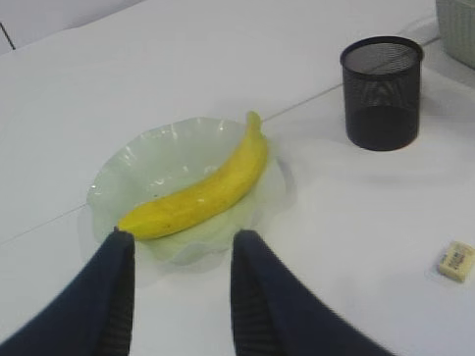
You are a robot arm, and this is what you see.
- Based on this wrist cam shot, is the pen holder at (x=382, y=91) left of where the TCP is now? Answer yes or no.
= No.
- Should the end effector go left or right so it's aligned with the eraser at (x=457, y=260)?
= right
- How far ahead of the fingertips is the eraser at (x=457, y=260), measured along the gripper's pointing direction? Report lengths in cm. Number only.
= 25.3
- please estimate depth for the pen holder at (x=382, y=91)
Report lengths in cm. Number only.
= 50.5
